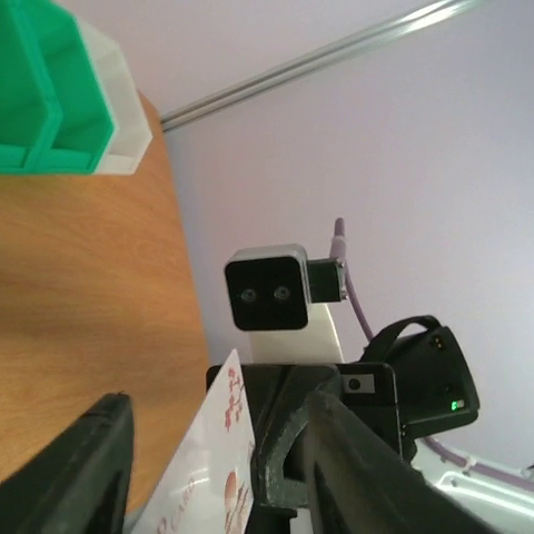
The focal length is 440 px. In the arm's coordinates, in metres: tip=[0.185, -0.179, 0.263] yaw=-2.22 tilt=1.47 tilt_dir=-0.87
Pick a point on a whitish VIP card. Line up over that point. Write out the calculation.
Whitish VIP card: at (203, 494)
Where the gripper would land: left of the picture
Gap right in the picture ≈ 0.027 m
Gap up in the picture ≈ -0.003 m
Picture right, in the arm's axes = (cos(yaw), sin(yaw)) = (cos(-2.22), sin(-2.22)) = (-0.605, -0.797)
Picture up, in the arm's axes = (-sin(yaw), cos(yaw)) = (0.797, -0.605)
Move = gap right · picture right + gap up · picture up = 0.027 · (-0.605, -0.797) + (-0.003) · (0.797, -0.605) = (-0.019, -0.020) m
New position = tip + move = (0.185, -0.179) + (-0.019, -0.020) = (0.166, -0.199) m
Length of the move = √((-0.019)² + (-0.020)²) = 0.028 m
Lined up before the move (within 0.02 m)? 0.028 ≥ 0.02, so no
